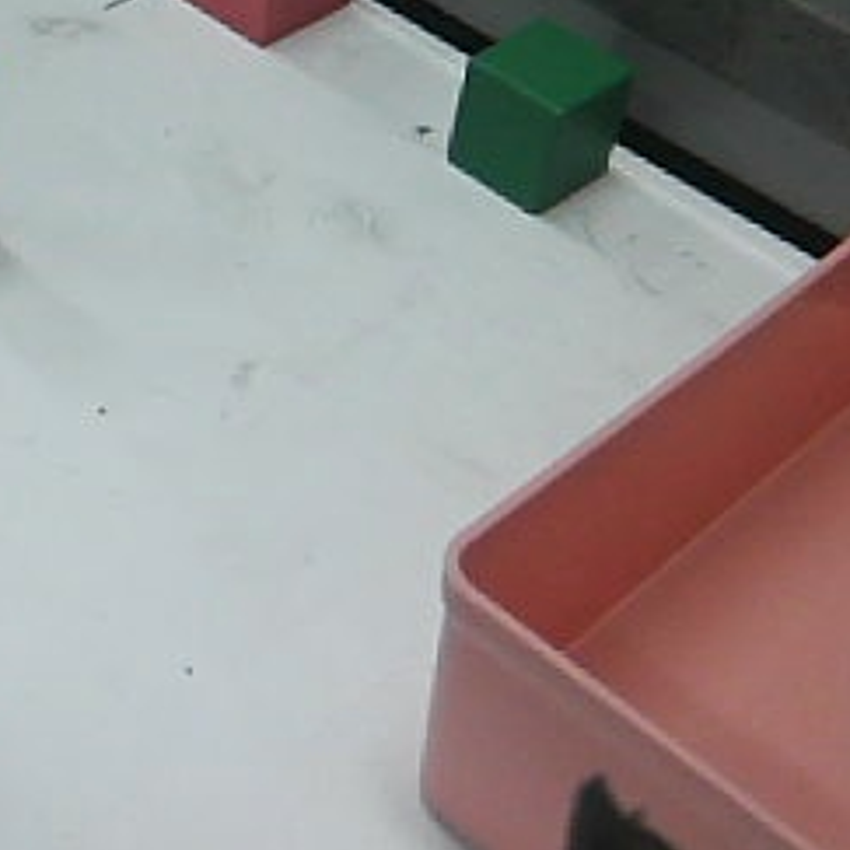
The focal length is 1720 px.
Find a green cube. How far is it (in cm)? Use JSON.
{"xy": [547, 89], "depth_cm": 66.1}
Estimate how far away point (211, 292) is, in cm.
64.5
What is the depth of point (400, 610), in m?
0.549
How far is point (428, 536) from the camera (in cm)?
57.1
